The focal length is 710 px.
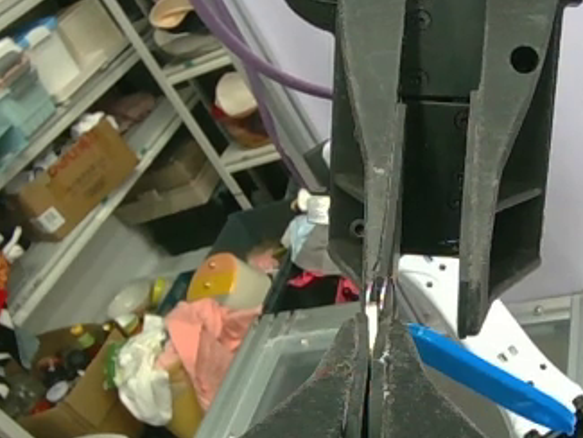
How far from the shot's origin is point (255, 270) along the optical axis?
2454 mm

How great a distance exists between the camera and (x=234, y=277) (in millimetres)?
2348

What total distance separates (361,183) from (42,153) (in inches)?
88.25

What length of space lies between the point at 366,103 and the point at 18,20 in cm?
249.1

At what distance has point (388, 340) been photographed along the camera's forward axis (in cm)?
12.8

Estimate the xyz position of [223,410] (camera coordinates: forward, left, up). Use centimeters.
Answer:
(96.7, 8.9, -25.8)

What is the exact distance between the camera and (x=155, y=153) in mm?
2645

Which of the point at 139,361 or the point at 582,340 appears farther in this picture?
the point at 139,361

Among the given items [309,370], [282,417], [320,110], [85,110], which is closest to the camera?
[282,417]

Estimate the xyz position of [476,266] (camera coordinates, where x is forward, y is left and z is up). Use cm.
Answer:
(16.7, -4.5, -1.2)

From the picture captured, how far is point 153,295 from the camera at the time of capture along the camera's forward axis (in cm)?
263.5

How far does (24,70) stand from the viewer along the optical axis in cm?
223.2

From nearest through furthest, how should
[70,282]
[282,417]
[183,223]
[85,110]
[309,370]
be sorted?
[282,417] → [309,370] → [85,110] → [70,282] → [183,223]

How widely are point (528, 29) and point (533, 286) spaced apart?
0.690 metres

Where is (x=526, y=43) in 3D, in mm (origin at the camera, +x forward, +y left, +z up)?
(187, -64, 48)

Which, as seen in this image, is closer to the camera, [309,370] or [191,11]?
[309,370]

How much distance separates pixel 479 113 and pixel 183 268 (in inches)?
107.21

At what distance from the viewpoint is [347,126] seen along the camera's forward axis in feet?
0.720

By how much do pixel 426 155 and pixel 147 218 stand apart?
2.816 metres

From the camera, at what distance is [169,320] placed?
216.7cm

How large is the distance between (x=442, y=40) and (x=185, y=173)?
8.557 feet

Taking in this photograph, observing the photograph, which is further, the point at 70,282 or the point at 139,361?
the point at 70,282

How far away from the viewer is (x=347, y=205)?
226 mm
